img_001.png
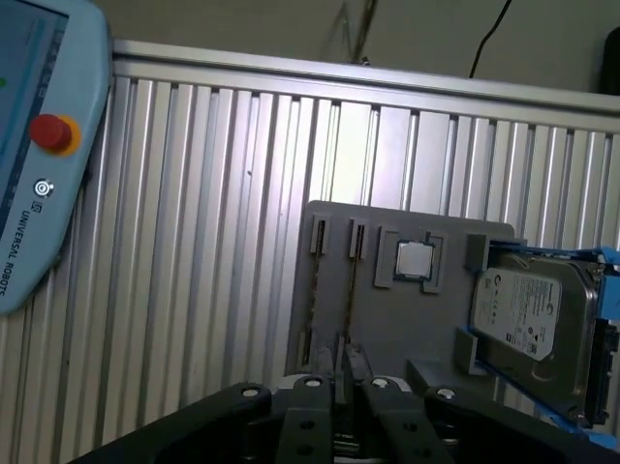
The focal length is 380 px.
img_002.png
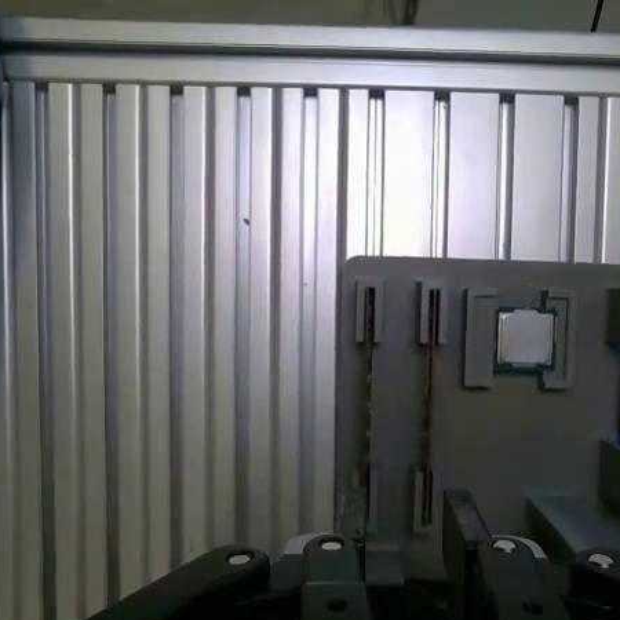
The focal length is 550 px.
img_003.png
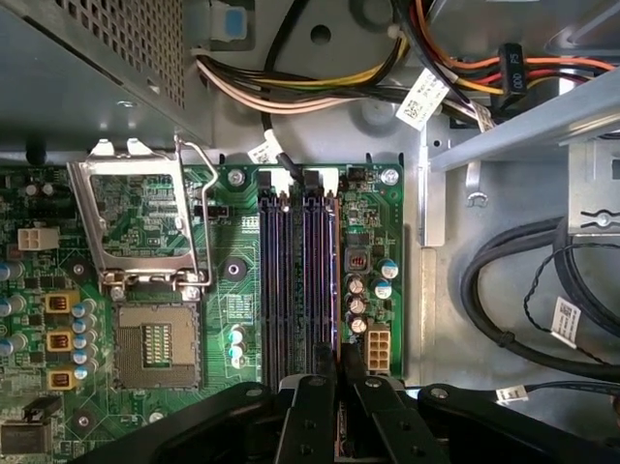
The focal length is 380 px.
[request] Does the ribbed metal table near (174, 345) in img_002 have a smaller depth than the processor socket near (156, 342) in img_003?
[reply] No.
